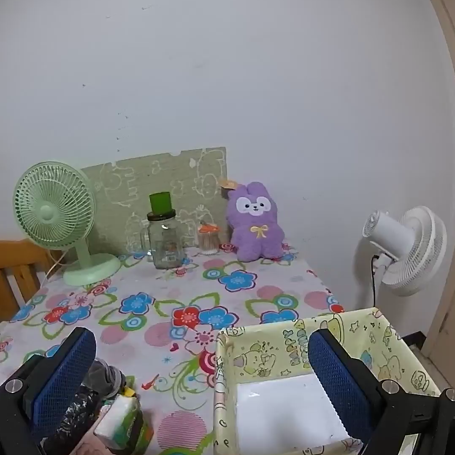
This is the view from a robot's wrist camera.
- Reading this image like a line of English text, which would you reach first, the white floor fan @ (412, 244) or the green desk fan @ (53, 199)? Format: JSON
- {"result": "the green desk fan"}
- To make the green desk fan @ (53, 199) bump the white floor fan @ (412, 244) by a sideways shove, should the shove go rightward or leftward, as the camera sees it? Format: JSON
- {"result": "rightward"}
